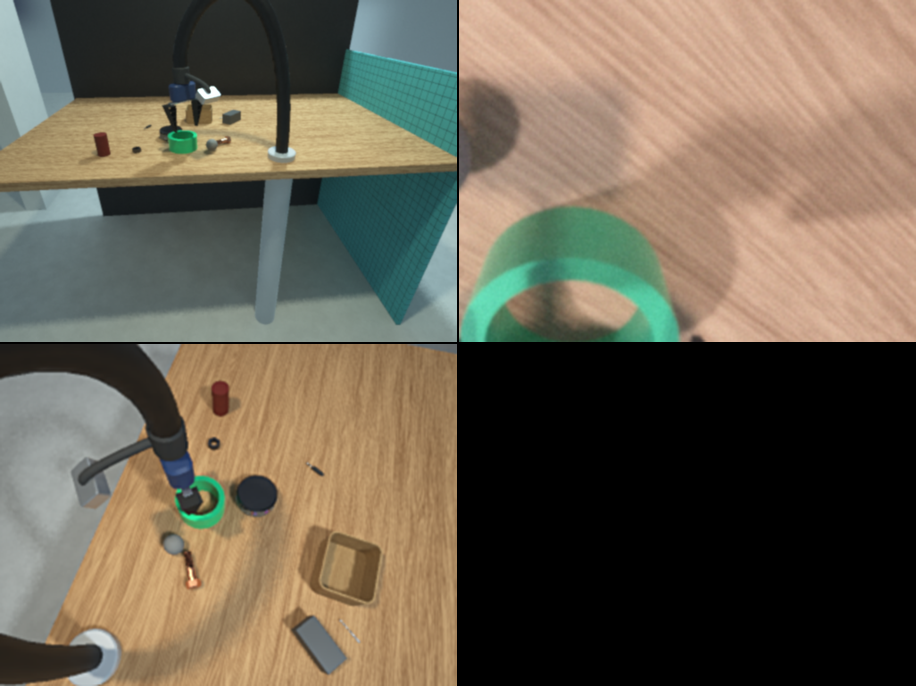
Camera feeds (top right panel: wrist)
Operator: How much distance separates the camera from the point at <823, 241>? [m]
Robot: I'd estimate 0.242 m.
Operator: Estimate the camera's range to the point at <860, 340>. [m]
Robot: About 0.273 m.
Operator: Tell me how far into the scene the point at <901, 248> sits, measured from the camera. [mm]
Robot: The camera is 253 mm from the point at <901, 248>.
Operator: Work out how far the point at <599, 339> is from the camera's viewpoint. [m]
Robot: About 0.235 m.
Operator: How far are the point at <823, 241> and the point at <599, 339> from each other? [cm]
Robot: Close to 12.8 cm.
